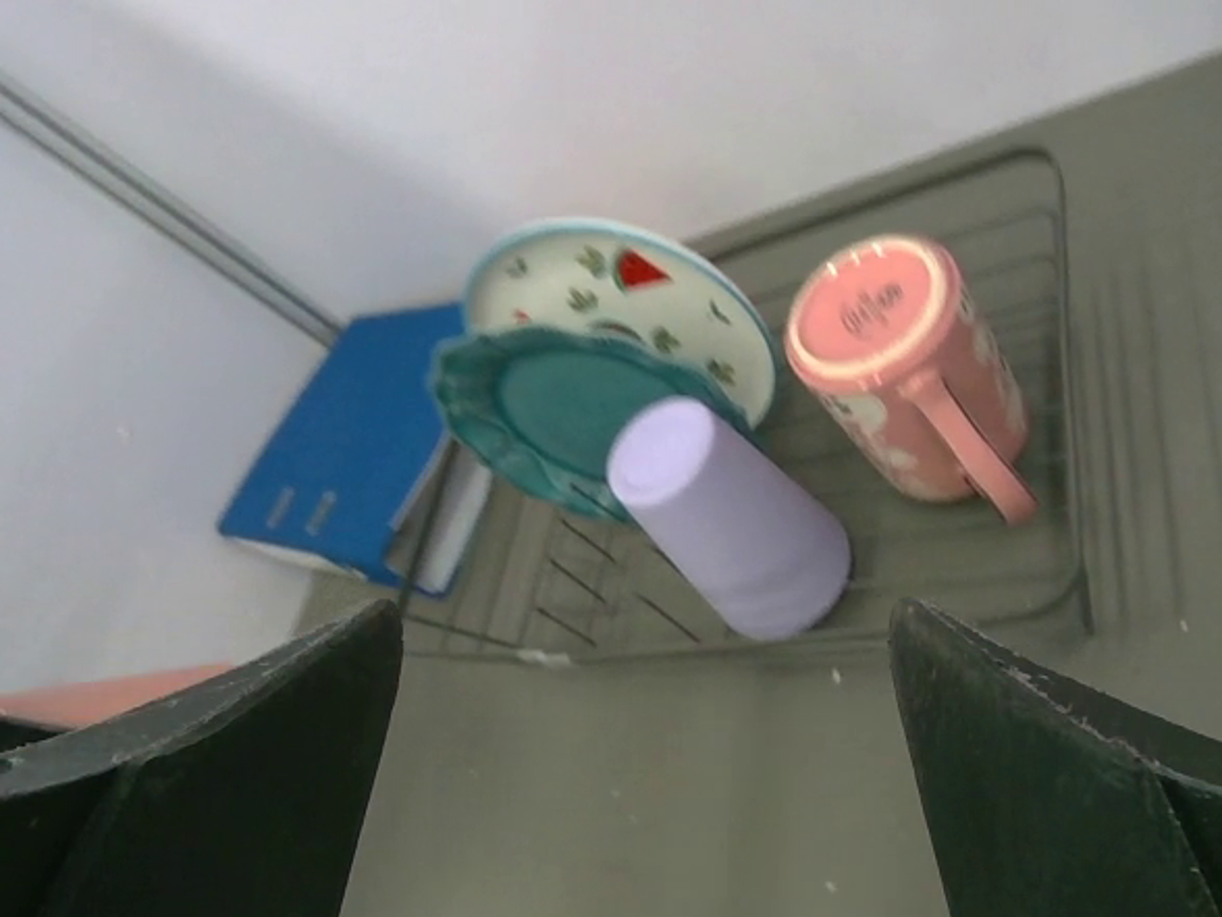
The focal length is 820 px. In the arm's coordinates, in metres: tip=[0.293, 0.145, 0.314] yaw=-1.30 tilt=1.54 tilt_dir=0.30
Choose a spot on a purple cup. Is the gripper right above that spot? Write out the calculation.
Purple cup: at (736, 525)
Where the gripper would land: (1042, 906)
Offset right in the image ≈ -0.069 m
Offset up in the image ≈ 0.154 m
Image right, in the arm's axes = (cos(yaw), sin(yaw)) = (cos(-1.30), sin(-1.30)) = (0.267, -0.964)
Image up, in the arm's axes = (-sin(yaw), cos(yaw)) = (0.964, 0.267)
Move = offset right · image right + offset up · image up = -0.069 · (0.267, -0.964) + 0.154 · (0.964, 0.267) = (0.130, 0.108) m
Target = tip + move = (0.293, 0.145) + (0.130, 0.108) = (0.423, 0.253) m
Distance to move = √(0.130² + 0.108²) = 0.169 m
Lined up (within 0.02 m)? 0.169 ≥ 0.02, so no
